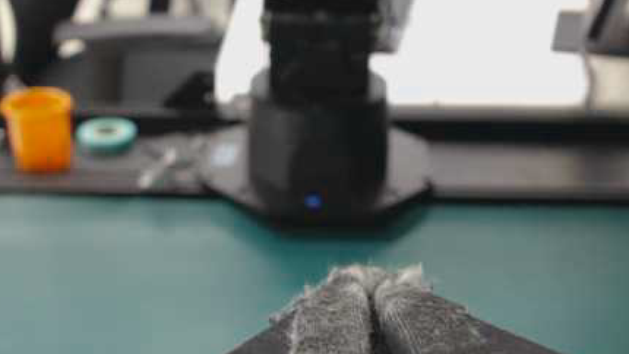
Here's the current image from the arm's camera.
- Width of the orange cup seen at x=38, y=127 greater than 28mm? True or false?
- True
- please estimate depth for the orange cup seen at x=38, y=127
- It's roughly 85.8cm from the lens.
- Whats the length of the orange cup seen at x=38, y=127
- I make the orange cup seen at x=38, y=127 about 8.2cm.
